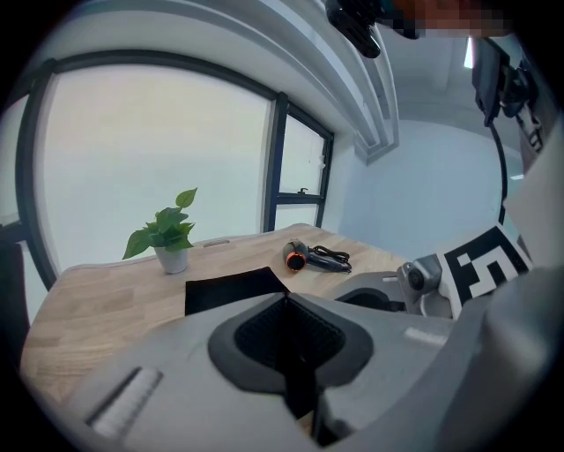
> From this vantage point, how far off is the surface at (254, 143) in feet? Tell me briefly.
2.9 feet from the camera.
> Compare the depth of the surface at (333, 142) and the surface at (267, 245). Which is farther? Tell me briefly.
The surface at (333, 142) is deeper.
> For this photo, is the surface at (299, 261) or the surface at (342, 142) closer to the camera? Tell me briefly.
It's the surface at (299, 261).
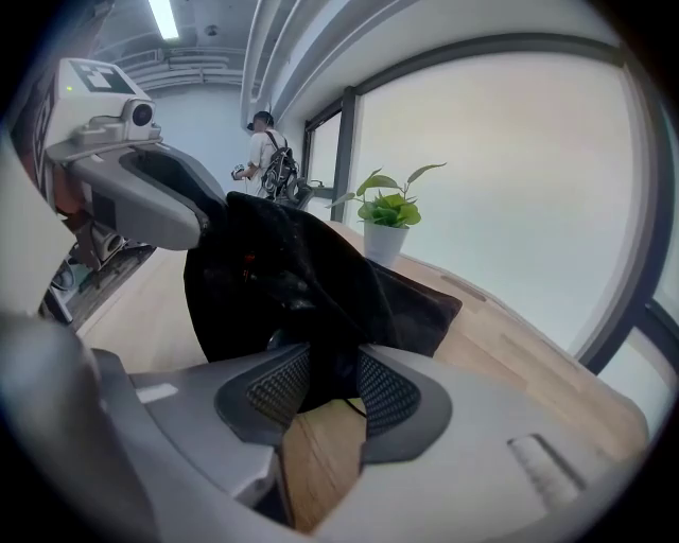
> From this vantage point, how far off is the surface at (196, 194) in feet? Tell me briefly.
0.3 feet from the camera.
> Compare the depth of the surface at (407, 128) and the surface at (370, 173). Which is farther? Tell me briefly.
The surface at (370, 173) is deeper.
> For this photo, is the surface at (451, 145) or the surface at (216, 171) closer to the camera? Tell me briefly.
It's the surface at (451, 145).
